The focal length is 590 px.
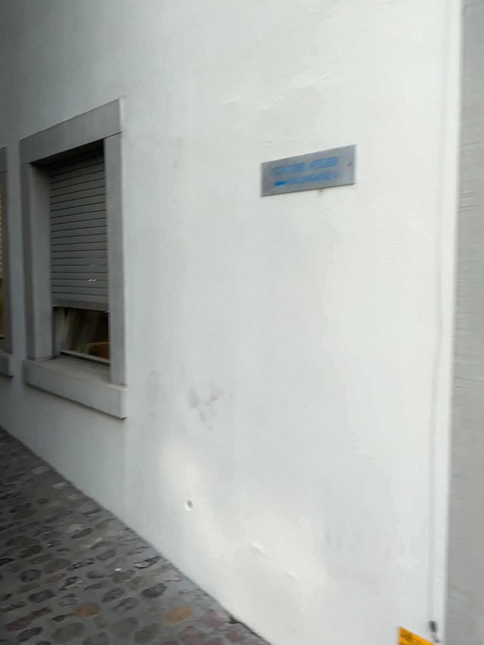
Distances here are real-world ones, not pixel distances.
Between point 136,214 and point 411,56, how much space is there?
1.42 m

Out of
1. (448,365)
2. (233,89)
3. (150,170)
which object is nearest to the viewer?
(448,365)

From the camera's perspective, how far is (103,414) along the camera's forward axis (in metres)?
2.91

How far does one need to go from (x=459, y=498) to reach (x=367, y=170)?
2.92 feet

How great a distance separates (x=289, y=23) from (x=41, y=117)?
193cm

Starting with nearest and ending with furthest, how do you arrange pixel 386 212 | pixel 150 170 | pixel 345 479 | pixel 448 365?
pixel 448 365
pixel 386 212
pixel 345 479
pixel 150 170

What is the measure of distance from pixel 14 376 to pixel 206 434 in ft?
6.71

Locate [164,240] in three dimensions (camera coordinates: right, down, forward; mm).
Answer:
(-319, -339, 2433)

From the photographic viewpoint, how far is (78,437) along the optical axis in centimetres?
316

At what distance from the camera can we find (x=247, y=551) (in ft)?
7.02

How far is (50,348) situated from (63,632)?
1.86 m

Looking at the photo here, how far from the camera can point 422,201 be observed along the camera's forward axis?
4.90 ft

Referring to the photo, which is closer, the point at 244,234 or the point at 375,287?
the point at 375,287

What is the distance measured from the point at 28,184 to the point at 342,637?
296 centimetres

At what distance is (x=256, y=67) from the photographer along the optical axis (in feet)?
6.38

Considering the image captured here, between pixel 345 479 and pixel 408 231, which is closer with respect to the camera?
pixel 408 231

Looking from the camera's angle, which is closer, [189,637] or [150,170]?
[189,637]

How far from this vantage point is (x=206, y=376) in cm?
227

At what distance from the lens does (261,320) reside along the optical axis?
201 centimetres

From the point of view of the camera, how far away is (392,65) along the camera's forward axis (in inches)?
60.7

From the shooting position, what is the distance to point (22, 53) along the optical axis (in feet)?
11.3

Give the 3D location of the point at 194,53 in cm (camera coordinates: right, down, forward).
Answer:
(-18, -100, 220)

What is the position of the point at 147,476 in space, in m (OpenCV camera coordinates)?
(-0.42, 0.68, 2.64)
